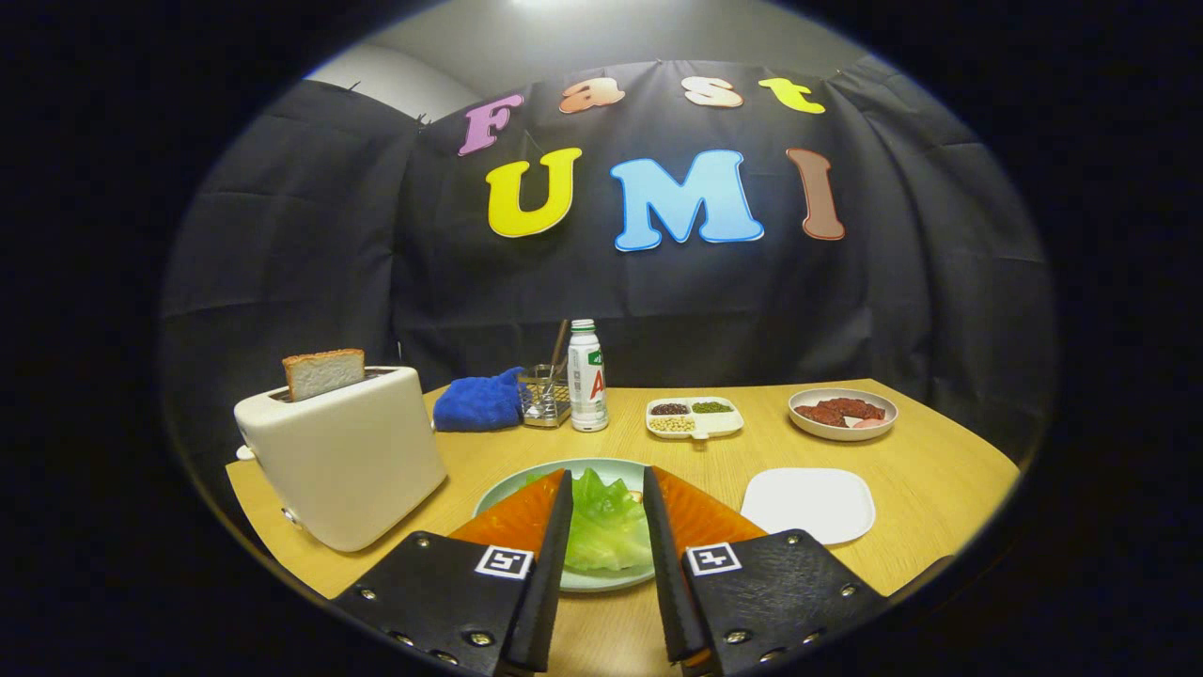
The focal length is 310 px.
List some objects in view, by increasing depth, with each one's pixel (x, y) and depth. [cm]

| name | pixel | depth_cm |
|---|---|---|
| green lettuce | [608, 528] | 21.3 |
| white divided dish | [834, 506] | 21.7 |
| light green plate | [609, 470] | 32.8 |
| red meat | [858, 408] | 40.8 |
| white divided dish | [720, 424] | 45.9 |
| white bottle | [585, 378] | 47.7 |
| blue cloth | [469, 403] | 48.4 |
| metal utensil holder | [544, 396] | 50.9 |
| round bowl | [810, 397] | 51.0 |
| blue letter M | [712, 179] | 61.2 |

